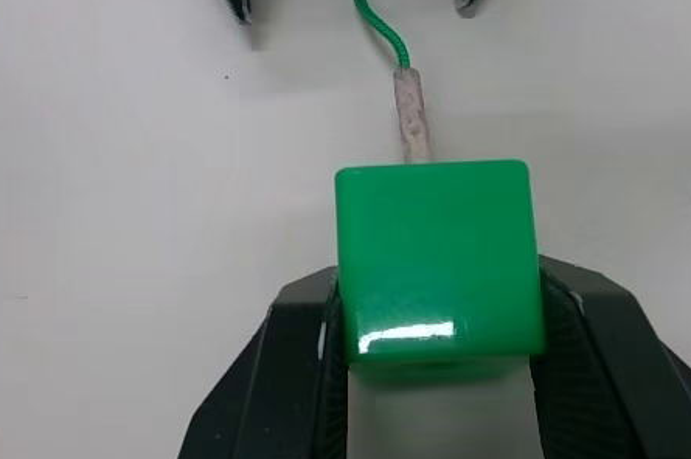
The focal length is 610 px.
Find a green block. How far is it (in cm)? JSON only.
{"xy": [440, 281], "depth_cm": 8.1}
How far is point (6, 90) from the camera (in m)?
0.128
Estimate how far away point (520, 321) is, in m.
0.079
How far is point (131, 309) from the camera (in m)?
0.109
